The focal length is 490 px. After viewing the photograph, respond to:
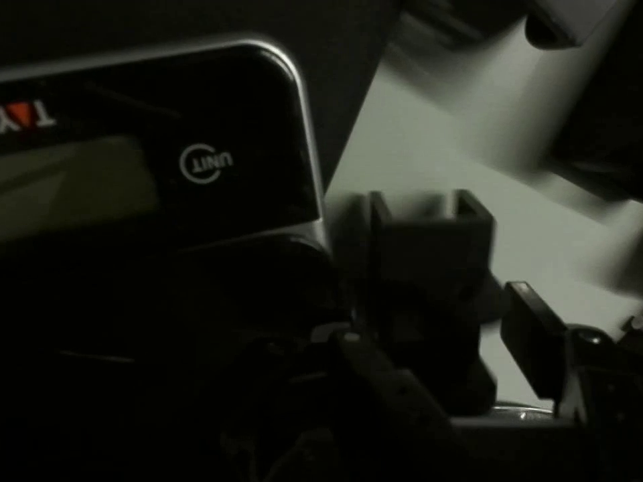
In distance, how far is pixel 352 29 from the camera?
0.137 metres

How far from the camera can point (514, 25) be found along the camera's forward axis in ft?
0.518

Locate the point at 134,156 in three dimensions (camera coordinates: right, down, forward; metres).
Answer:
(-0.048, -0.022, 0.131)

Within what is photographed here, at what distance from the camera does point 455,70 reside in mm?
163

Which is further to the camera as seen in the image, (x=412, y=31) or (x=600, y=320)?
(x=600, y=320)

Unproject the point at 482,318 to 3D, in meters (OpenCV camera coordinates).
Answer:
(0.053, 0.025, 0.157)

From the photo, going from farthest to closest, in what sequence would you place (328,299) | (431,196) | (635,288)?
(635,288) → (431,196) → (328,299)

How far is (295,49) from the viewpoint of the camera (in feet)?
0.440

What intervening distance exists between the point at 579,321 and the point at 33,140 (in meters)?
0.208

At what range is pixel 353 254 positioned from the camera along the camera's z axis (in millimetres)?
184

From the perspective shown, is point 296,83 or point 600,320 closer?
point 296,83

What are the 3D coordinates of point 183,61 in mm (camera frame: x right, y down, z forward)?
(-34, -44, 124)

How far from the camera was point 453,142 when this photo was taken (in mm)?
172

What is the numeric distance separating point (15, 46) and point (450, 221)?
4.88 inches

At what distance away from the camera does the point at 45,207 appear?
0.133m

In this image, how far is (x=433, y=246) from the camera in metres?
0.152

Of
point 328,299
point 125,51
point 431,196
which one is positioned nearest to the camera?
point 125,51

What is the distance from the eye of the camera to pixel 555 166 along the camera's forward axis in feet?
0.584

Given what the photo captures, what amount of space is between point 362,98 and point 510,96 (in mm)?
58

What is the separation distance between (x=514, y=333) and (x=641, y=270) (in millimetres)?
86

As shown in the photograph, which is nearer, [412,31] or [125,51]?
[125,51]

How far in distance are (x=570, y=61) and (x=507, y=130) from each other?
3.1 centimetres

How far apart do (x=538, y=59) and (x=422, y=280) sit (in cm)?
8.6
